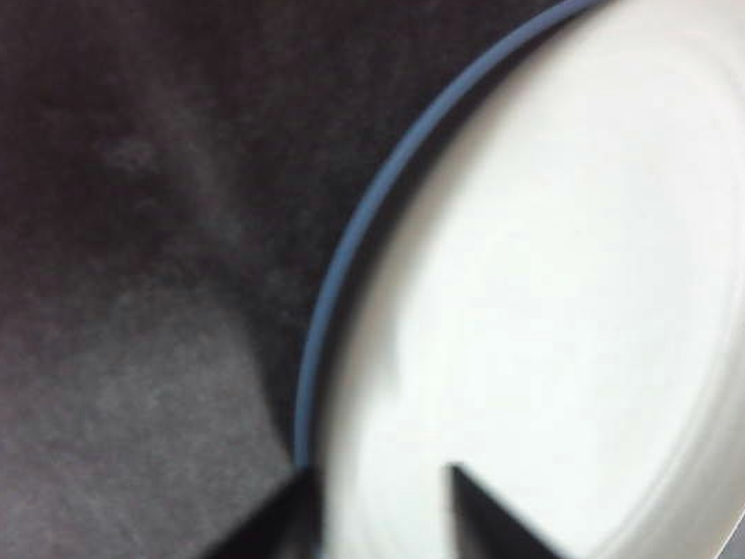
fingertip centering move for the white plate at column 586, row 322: 59 mm right and 7 mm up
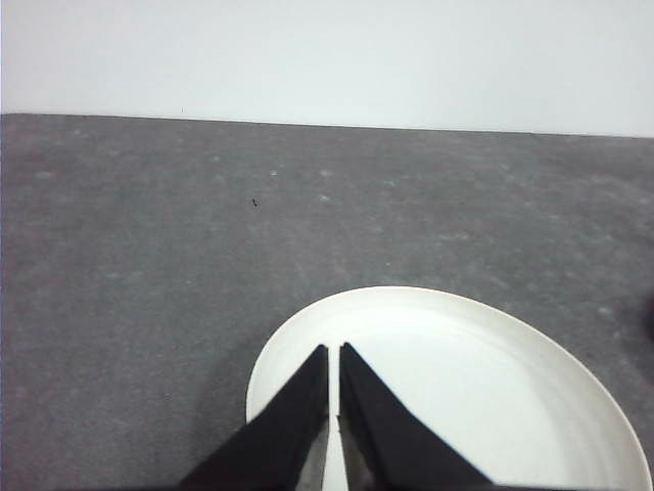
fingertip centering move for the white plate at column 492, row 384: 99 mm right and 116 mm down
